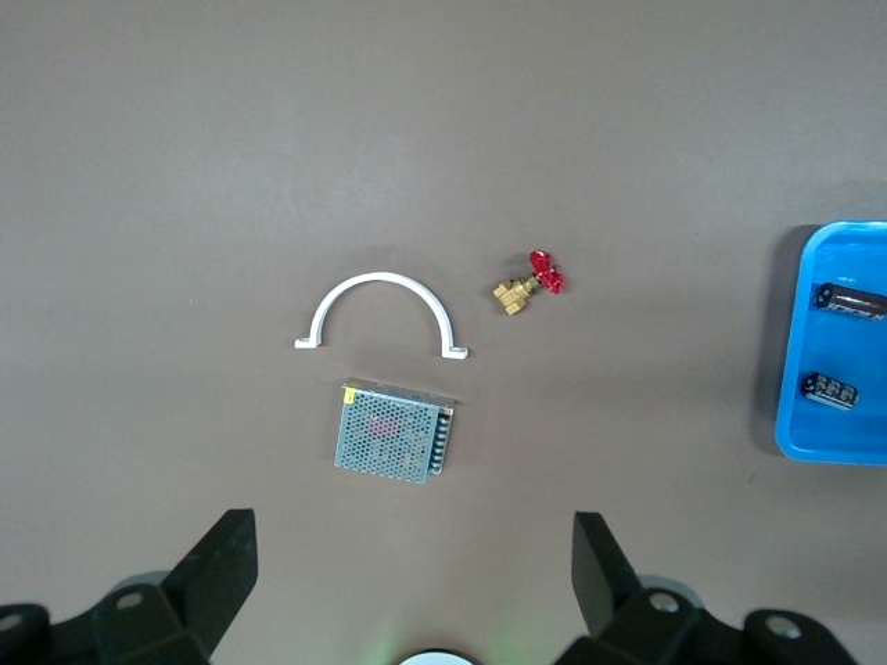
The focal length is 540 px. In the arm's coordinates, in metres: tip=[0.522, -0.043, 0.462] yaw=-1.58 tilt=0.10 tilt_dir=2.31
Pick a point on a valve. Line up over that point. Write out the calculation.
Valve: pixel (513, 294)
Going straight down, the gripper lands at: (469, 328)
Offset right in the picture ≈ 0.051 m
Offset up in the picture ≈ 0.041 m
Picture right, in the arm's axes = (cos(yaw), sin(yaw)) = (cos(-1.58), sin(-1.58)) = (-0.009, -1.000)
Picture up, in the arm's axes = (-sin(yaw), cos(yaw)) = (1.000, -0.009)
Move = offset right × picture right + offset up × picture up = 0.051 × (-0.009, -1.000) + 0.041 × (1.000, -0.009) = (0.041, -0.051) m
Target = tip + move = (0.522, -0.043) + (0.041, -0.051) = (0.563, -0.094) m
Distance to move = √(0.041² + (-0.051)²) = 0.065 m
Lined up before the move (within 0.02 m)? 0.065 ≥ 0.02, so no
